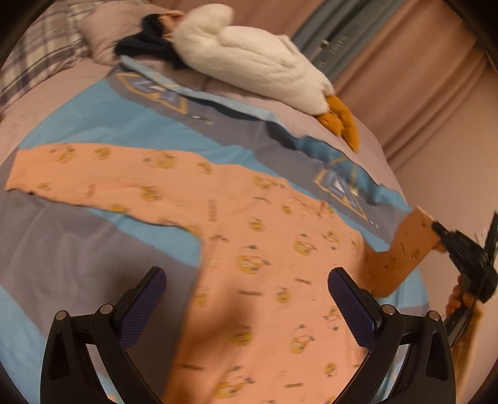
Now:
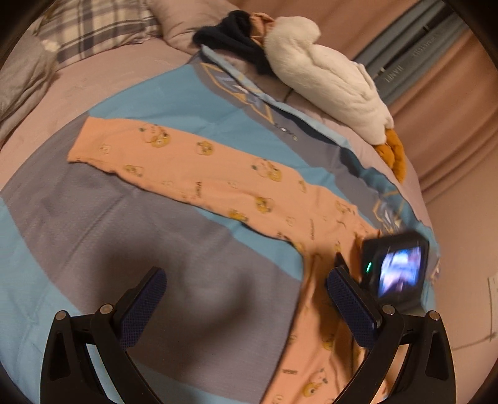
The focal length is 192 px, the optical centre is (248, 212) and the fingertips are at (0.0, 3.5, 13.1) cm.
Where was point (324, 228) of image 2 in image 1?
[232, 207]
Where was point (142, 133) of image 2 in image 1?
[54, 154]
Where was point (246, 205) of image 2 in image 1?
[131, 198]
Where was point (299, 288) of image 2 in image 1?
[193, 275]
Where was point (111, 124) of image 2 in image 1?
[33, 152]
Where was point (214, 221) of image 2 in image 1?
[101, 217]
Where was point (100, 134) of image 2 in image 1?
[25, 163]
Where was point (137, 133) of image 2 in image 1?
[51, 155]
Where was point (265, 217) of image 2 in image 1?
[152, 206]
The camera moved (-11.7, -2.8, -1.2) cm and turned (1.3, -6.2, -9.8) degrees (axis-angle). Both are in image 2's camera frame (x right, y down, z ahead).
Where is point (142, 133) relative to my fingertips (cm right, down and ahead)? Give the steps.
In image 1: (54, 154)
Lens distortion: too large to triangulate
Depth ≈ 21.2 cm
Right of the camera ≈ -14.0 cm
Down from the camera ≈ -10.6 cm
From the fingertips = (right, down, depth) - fingertips = (-14.0, -10.6, 21.2) - (0.0, 3.5, 13.1) = (-14.0, -14.1, 8.1) cm
If I closed now, would that point be between the fingertips? no
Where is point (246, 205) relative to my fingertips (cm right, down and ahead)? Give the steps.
In image 1: (131, 198)
Lens distortion: too large to triangulate
Depth ≈ 24.2 cm
Right of the camera = (x - centre x) · depth / focal length = (246 - 248) · 24.2 / 192 = -0.3 cm
Down from the camera = (y - centre y) · depth / focal length = (205 - 212) · 24.2 / 192 = -0.9 cm
From the fingertips = (right, down, depth) - fingertips = (-0.3, -0.9, 24.2) - (0.0, 3.5, 13.1) = (-0.3, -4.4, 11.1) cm
If I closed now, would that point be between the fingertips? no
